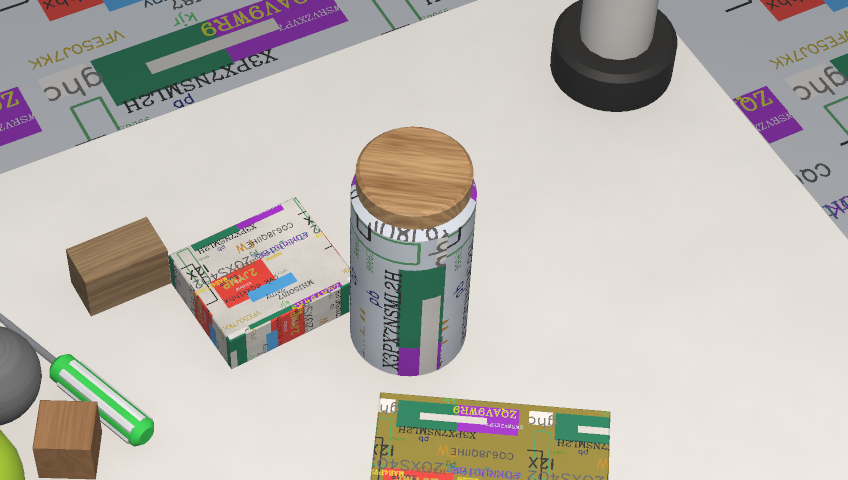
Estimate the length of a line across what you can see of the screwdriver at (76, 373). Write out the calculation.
Real size ≈ 1.9 cm
Edge pixels: (63, 390), (84, 364)
Size in the image = √((84 − 63)² + (390 − 364)²) = 33 px
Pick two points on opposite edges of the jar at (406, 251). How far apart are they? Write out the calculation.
Real size ≈ 6.7 cm
Edge pixels: (350, 251), (472, 251)
Size in the image = 472 − 350 = 122 px
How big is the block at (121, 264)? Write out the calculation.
Real size ≈ 5.8 cm
Edge pixels: (73, 284), (164, 247)
Size in the image = √((164 − 73)² + (284 − 247)²) = 98 px
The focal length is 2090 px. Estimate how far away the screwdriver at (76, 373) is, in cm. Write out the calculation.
Depth = focal length × real size ÷ size in the image = 2090 × 1.9 ÷ 33 = 120.3 cm
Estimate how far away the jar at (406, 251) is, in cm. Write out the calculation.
Depth = focal length × real size ÷ size in the image = 2090 × 6.7 ÷ 122 = 114.8 cm
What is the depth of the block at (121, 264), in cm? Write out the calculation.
Depth = focal length × real size ÷ size in the image = 2090 × 5.8 ÷ 98 = 123.7 cm
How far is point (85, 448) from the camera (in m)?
1.15
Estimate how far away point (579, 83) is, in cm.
133.9
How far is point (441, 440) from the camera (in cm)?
110.8
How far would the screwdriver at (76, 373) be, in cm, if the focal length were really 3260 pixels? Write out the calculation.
Depth = focal length × real size ÷ size in the image = 3260 × 1.9 ÷ 33 = 187.7 cm
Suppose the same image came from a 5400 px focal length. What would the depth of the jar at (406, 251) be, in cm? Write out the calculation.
Depth = focal length × real size ÷ size in the image = 5400 × 6.7 ÷ 122 = 296.6 cm
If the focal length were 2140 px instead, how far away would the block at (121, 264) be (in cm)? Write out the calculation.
Depth = focal length × real size ÷ size in the image = 2140 × 5.8 ÷ 98 = 126.7 cm
